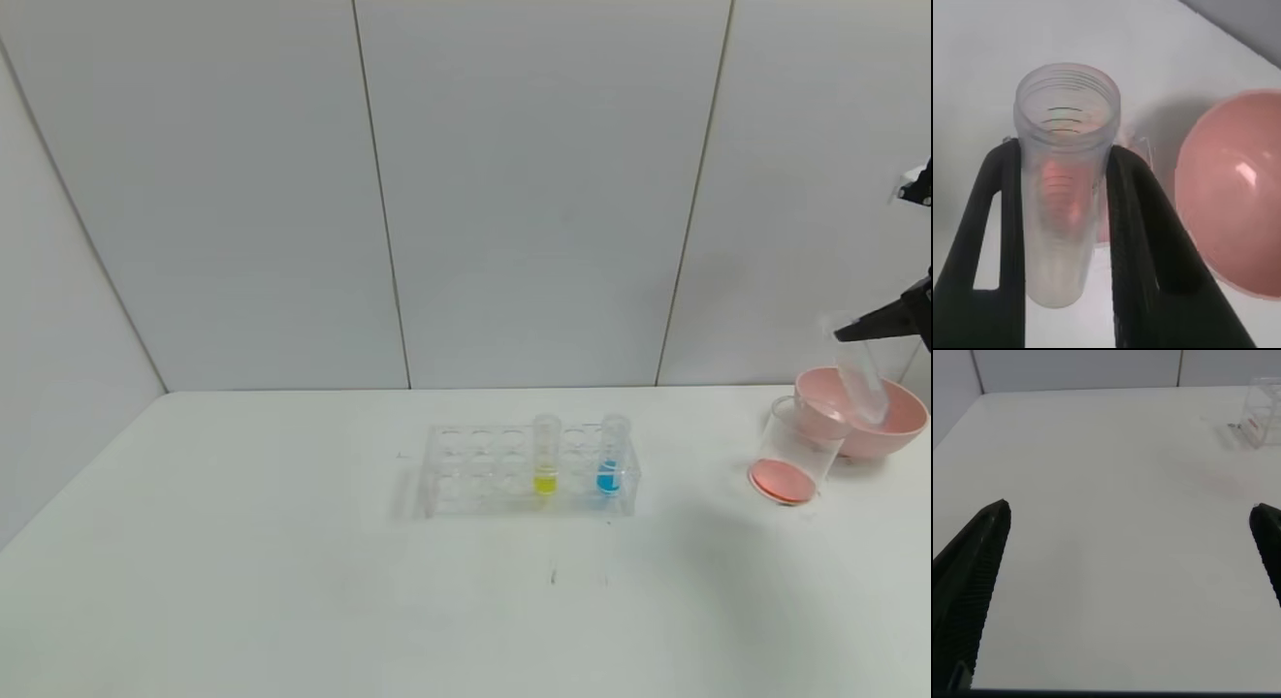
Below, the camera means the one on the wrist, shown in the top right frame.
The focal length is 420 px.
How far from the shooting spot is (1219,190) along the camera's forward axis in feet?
1.24

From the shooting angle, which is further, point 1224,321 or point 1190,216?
point 1190,216

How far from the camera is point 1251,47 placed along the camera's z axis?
0.42 m

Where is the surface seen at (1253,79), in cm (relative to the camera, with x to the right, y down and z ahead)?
(13.0, -8.6, 41.3)

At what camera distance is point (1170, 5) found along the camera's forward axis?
404 mm

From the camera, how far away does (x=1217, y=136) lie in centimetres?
36.0

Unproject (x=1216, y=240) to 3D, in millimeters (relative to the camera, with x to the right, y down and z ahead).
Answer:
(88, 54, 366)

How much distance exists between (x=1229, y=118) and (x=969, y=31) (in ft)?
0.75

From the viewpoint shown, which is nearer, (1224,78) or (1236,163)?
(1236,163)

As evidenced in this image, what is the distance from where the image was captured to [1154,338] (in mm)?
73

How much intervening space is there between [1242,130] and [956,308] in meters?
0.32

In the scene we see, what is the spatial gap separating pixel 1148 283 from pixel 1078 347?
28.7cm

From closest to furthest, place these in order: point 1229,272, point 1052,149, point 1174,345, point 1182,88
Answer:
point 1174,345 < point 1052,149 < point 1229,272 < point 1182,88

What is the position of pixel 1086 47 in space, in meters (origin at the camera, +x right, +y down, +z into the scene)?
(-0.019, -0.113, 0.378)

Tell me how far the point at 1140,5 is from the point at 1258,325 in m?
0.30

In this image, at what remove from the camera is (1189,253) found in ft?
0.30

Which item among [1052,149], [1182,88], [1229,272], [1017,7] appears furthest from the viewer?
[1182,88]

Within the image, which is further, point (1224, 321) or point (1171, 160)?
point (1171, 160)

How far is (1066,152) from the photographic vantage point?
11.7 cm

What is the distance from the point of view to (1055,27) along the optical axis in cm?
37.4

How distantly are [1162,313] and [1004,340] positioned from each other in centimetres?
2.8

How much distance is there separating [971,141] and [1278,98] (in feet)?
0.79

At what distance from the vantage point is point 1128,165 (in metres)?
0.12
